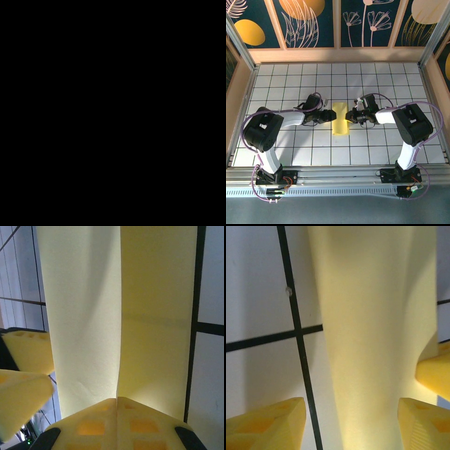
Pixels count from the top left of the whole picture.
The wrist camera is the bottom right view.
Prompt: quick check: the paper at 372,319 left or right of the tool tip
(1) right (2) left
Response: (1) right

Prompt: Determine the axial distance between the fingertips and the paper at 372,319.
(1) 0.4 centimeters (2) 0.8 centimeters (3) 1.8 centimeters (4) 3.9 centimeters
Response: (4) 3.9 centimeters

